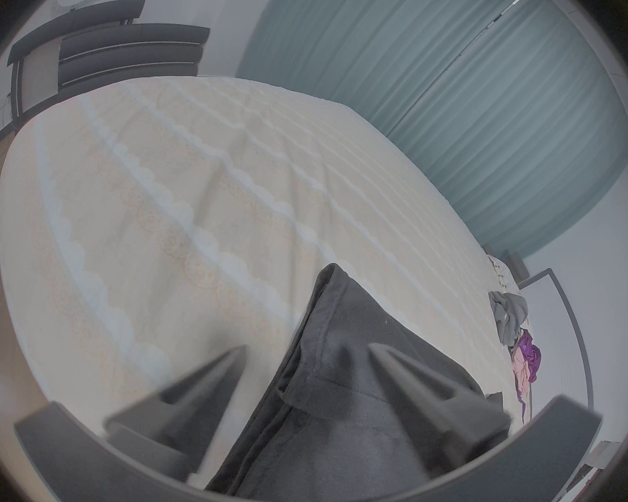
measured depth of pixel (410,343):
0.15 metres
pixel (278,166) camera distance:
0.21 metres
depth to pixel (278,285):
0.13 metres
pixel (321,202) camera distance:
0.21 metres
range to pixel (319,255):
0.17 metres
measured distance pixel (278,285) to pixel (243,275):
0.03 metres
more distant of pixel (232,182) / pixel (243,275):
pixel (232,182)
true distance pixel (410,343) to pixel (232,182):
0.23 metres
